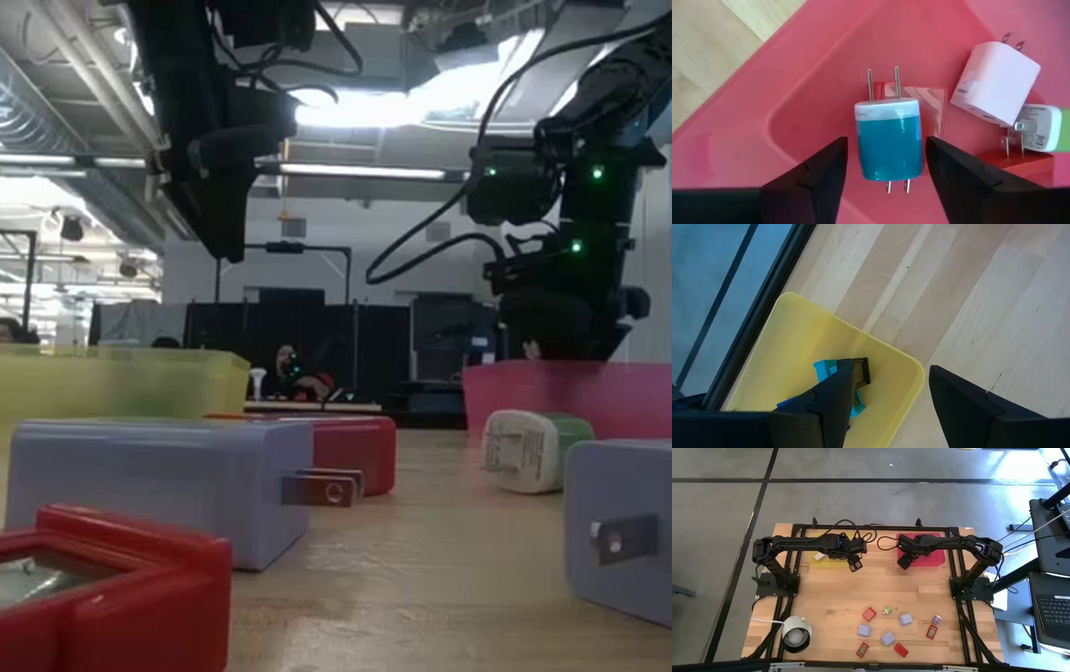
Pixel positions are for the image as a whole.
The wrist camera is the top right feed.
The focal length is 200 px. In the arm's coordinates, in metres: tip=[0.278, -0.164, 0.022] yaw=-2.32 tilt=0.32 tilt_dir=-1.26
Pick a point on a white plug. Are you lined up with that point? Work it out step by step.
White plug: at (994, 82)
Where the gripper would land: (889, 146)
Error right in the picture ~ 0.071 m
Error up in the picture ~ 0.036 m
Picture right, in the arm's axes = (cos(yaw), sin(yaw)) = (cos(-2.32), sin(-2.32)) = (-0.681, -0.732)
Picture up, in the arm's axes = (-sin(yaw), cos(yaw)) = (0.732, -0.681)
Move = error right * picture right + error up * picture up = 0.071 * (-0.681, -0.732) + 0.036 * (0.732, -0.681) = (-0.022, -0.076) m
New position = tip + move = (0.278, -0.164) + (-0.022, -0.076) = (0.256, -0.240) m
Length of the move = sqrt((-0.022)**2 + (-0.076)**2) = 0.079 m
Lined up (within 0.02 m)? 0.079 >= 0.02, so no
